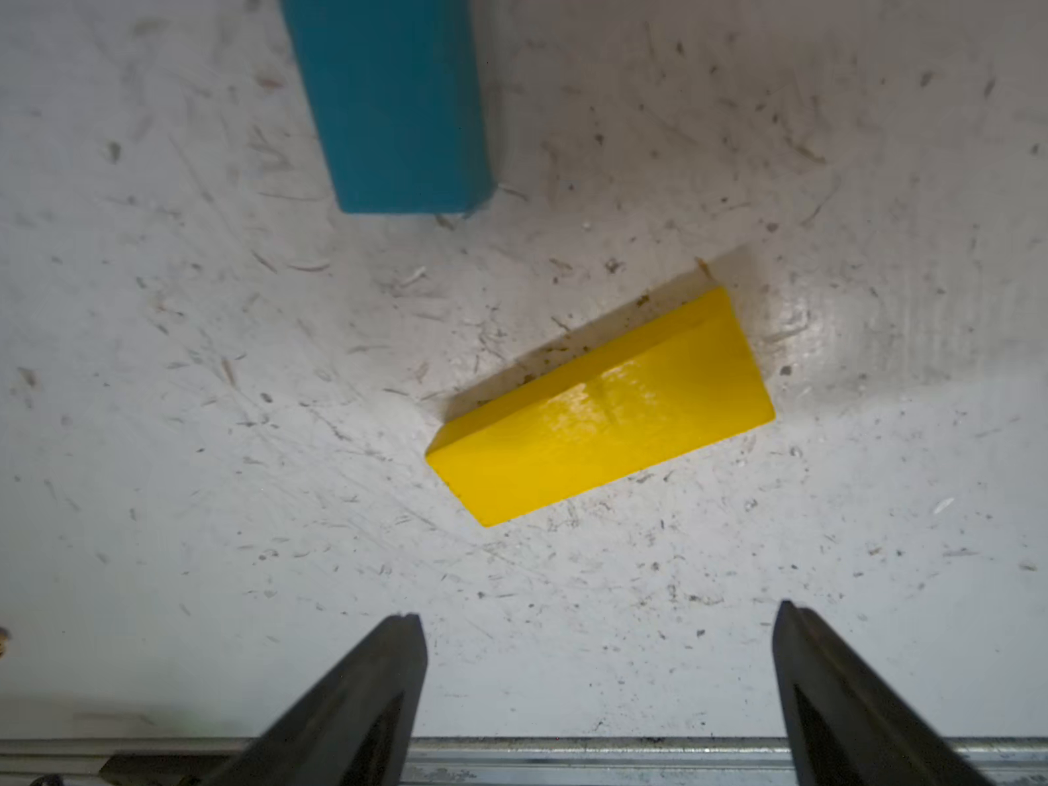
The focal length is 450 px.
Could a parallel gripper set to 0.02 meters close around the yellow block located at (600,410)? No
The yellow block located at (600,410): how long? 0.087 meters
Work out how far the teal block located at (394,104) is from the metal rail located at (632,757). 0.264 meters
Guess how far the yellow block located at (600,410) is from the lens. 0.110 meters
